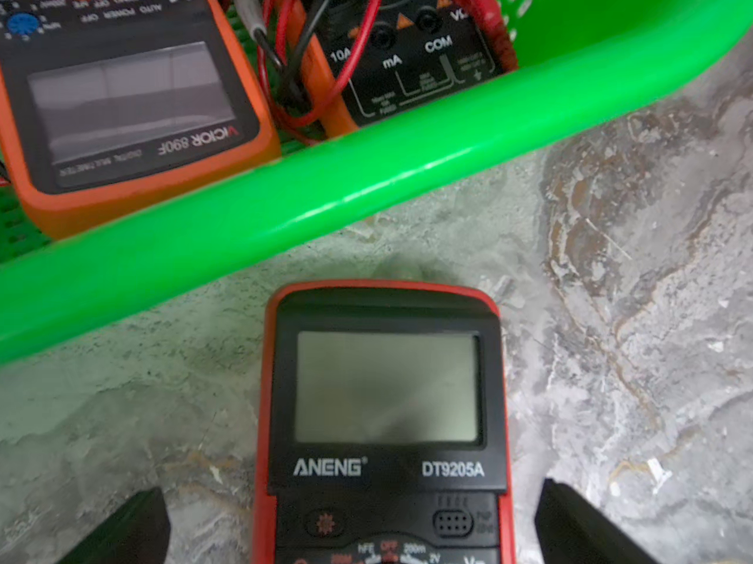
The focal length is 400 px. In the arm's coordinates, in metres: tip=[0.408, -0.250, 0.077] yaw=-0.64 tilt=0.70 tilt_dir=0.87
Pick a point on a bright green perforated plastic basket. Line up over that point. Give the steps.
Bright green perforated plastic basket: at (630, 4)
Spot straight below the gripper: (347, 472)
Offset right in the picture: about 0.081 m
Offset up in the picture: about 0.126 m
Picture right, in the arm's axes = (cos(yaw), sin(yaw)) = (cos(-0.64), sin(-0.64)) = (0.802, -0.597)
Picture up, in the arm's axes = (-sin(yaw), cos(yaw)) = (0.597, 0.802)
Move = offset right * picture right + offset up * picture up = 0.081 * (0.802, -0.597) + 0.126 * (0.597, 0.802) = (0.140, 0.053) m
New position = tip + move = (0.408, -0.250) + (0.140, 0.053) = (0.548, -0.197) m
Distance to move = sqrt(0.140^2 + 0.053^2) = 0.150 m
Lined up to begin with (within 0.02 m)? 0.150 >= 0.02, so no
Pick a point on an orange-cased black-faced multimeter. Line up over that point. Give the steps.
Orange-cased black-faced multimeter: at (383, 530)
Spot straight below the gripper: (347, 472)
Offset right in the picture: about 0.011 m
Offset up in the picture: about -0.016 m
Picture right, in the arm's axes = (cos(yaw), sin(yaw)) = (cos(-0.64), sin(-0.64)) = (0.802, -0.597)
Picture up, in the arm's axes = (-sin(yaw), cos(yaw)) = (0.597, 0.802)
Move = offset right * picture right + offset up * picture up = 0.011 * (0.802, -0.597) + (-0.016) * (0.597, 0.802) = (-0.001, -0.019) m
New position = tip + move = (0.408, -0.250) + (-0.001, -0.019) = (0.407, -0.269) m
Distance to move = sqrt((-0.001)^2 + (-0.019)^2) = 0.019 m
Lined up to begin with (within 0.02 m)? 0.019 < 0.02, so yes
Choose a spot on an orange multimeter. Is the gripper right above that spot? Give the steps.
Orange multimeter: at (128, 104)
Spot straight below the gripper: (347, 472)
Offset right in the picture: about -0.069 m
Offset up in the picture: about 0.103 m
Picture right, in the arm's axes = (cos(yaw), sin(yaw)) = (cos(-0.64), sin(-0.64)) = (0.802, -0.597)
Picture up, in the arm's axes = (-sin(yaw), cos(yaw)) = (0.597, 0.802)
Move = offset right * picture right + offset up * picture up = -0.069 * (0.802, -0.597) + 0.103 * (0.597, 0.802) = (0.006, 0.124) m
New position = tip + move = (0.408, -0.250) + (0.006, 0.124) = (0.414, -0.126) m
Distance to move = sqrt(0.006^2 + 0.124^2) = 0.124 m
Lined up (within 0.02 m)? 0.124 >= 0.02, so no
